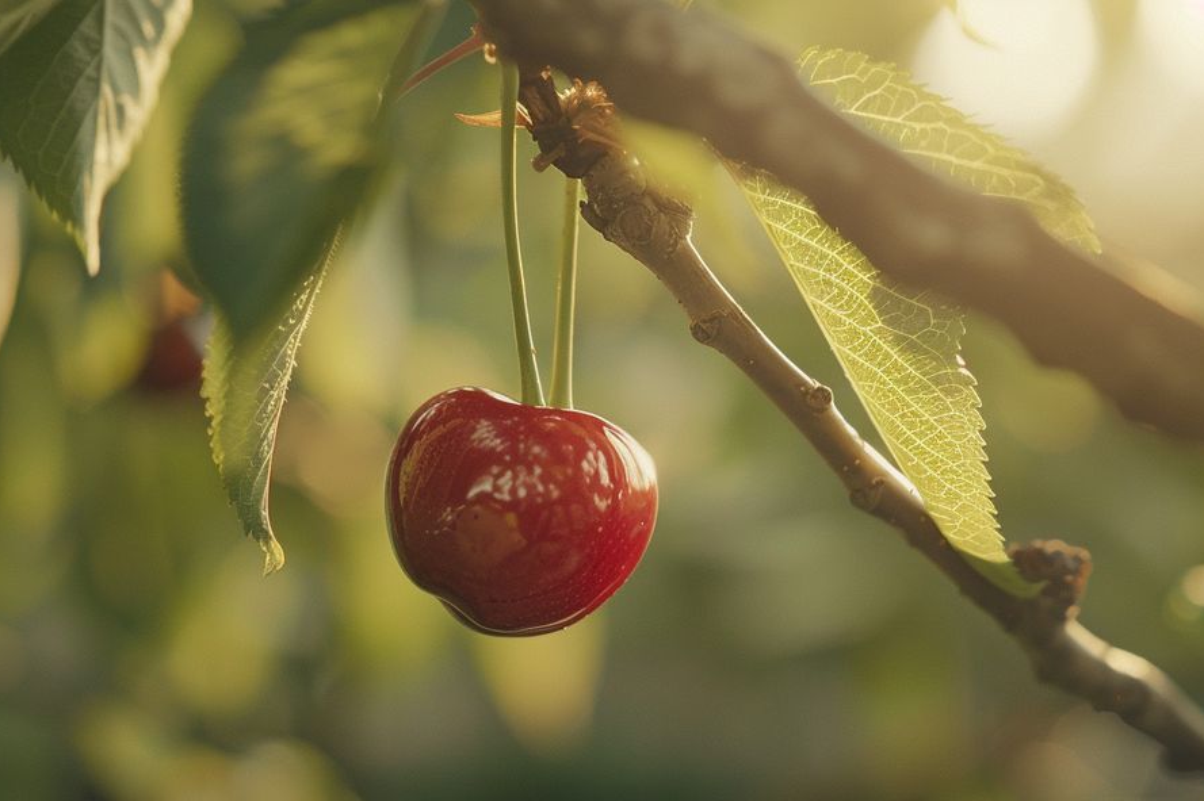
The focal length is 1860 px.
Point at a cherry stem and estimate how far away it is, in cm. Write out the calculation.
Pixel: (512, 240)
Opposite edges: (505, 61), (528, 405)
Span in the image = sqrt((528 - 505)^2 + (405 - 61)^2) = 345 px
Actual span: about 3.2 cm
Depth = focal length * actual span / span in the image = 1860 * 3.2 / 345 = 17.3 cm
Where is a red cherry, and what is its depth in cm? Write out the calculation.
Pixel: (519, 508)
Opposite edges: (389, 478), (645, 540)
Span in the image = sqrt((645 - 389)^2 + (540 - 478)^2) = 263 px
Actual span: about 2.6 cm
Depth = focal length * actual span / span in the image = 1860 * 2.6 / 263 = 18.4 cm
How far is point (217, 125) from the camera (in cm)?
12.7
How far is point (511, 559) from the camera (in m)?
0.177
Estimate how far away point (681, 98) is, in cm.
10.9
